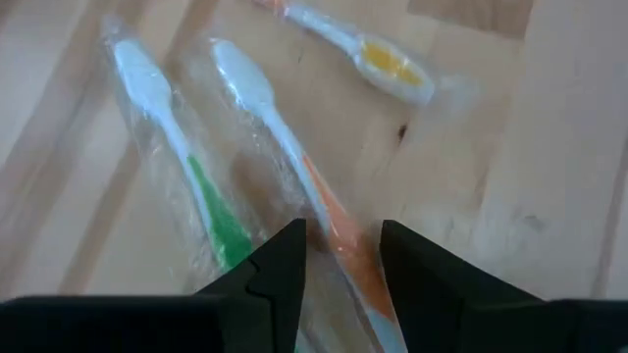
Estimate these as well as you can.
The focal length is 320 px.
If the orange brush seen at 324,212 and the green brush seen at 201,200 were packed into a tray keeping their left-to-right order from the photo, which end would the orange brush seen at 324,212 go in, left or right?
right
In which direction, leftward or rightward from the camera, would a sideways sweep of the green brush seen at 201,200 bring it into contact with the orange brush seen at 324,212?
rightward
